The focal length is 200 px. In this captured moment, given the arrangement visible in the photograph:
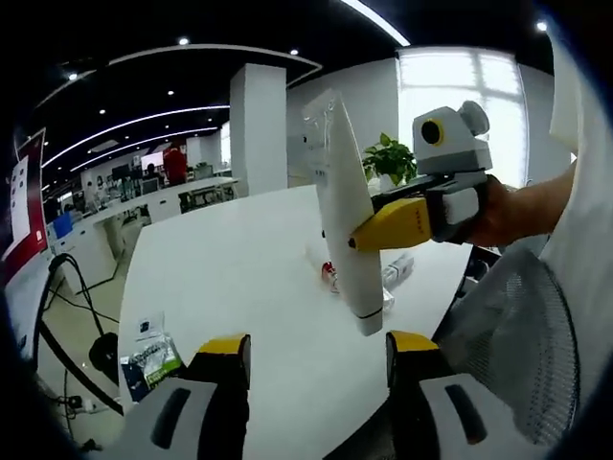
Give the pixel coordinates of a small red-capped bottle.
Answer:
[329, 275]

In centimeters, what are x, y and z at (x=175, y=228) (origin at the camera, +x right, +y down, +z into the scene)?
(-57.1, -4.8, 68.6)

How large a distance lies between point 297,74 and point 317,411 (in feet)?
13.671

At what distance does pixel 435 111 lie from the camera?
131 millimetres

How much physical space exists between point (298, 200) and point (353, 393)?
2.973 feet

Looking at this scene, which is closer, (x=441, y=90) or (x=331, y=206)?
(x=331, y=206)

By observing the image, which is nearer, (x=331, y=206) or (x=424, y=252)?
(x=331, y=206)

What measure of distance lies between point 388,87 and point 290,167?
92.81 inches

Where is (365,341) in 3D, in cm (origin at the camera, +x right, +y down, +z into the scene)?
(7.1, 14.2, 25.2)

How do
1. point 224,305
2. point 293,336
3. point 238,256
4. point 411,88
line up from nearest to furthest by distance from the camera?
point 293,336, point 224,305, point 238,256, point 411,88

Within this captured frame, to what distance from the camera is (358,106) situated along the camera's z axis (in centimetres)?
246.5

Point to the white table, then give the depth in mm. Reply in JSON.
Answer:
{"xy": [230, 278], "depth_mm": 395}

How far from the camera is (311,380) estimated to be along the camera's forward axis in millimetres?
199

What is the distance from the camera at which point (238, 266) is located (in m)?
0.437

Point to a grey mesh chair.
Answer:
[522,355]

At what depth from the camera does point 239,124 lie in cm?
255.5

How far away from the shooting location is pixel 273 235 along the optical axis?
1.961 ft

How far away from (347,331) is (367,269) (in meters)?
0.186

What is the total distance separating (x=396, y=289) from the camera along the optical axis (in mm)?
354

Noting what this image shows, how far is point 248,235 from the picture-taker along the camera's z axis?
60.0 cm
